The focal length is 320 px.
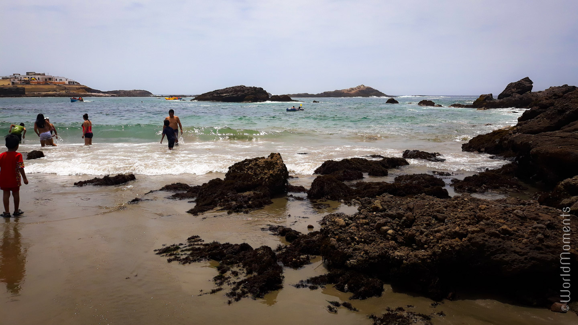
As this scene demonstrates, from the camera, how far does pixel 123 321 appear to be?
2.87m

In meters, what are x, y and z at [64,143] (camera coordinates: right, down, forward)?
(-12.32, -1.07, 17.41)

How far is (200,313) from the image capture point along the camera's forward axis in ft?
9.78

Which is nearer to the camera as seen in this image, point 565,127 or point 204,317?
point 204,317

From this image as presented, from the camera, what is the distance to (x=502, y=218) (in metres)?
3.54

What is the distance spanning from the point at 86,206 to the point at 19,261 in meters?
2.27

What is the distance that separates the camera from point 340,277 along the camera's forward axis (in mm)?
3486

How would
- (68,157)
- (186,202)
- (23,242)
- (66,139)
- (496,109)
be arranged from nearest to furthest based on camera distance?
(23,242)
(186,202)
(68,157)
(66,139)
(496,109)

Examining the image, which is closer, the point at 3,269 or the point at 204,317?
the point at 204,317

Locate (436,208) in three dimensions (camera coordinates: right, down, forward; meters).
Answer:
(1.86, 0.58, 4.01)

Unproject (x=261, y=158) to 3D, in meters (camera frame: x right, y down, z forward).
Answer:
(-0.64, -0.09, 7.52)

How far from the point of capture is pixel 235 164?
7.66m

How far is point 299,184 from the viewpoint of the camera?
7938mm

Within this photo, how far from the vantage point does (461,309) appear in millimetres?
3037

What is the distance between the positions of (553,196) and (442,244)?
10.3 feet

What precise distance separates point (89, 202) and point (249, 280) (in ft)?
15.1

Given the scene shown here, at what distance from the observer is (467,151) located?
13.6 meters

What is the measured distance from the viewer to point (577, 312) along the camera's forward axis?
2859 mm

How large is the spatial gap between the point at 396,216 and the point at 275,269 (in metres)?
1.63

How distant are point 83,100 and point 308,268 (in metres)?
86.8

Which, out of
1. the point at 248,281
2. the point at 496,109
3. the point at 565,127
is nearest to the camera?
the point at 248,281

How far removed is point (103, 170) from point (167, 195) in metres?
3.77

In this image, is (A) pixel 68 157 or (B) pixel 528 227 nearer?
(B) pixel 528 227
